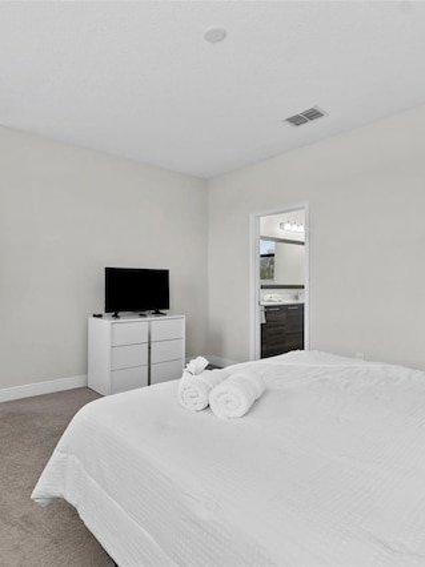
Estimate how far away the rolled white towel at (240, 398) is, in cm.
157.6
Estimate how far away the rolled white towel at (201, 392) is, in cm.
167.3
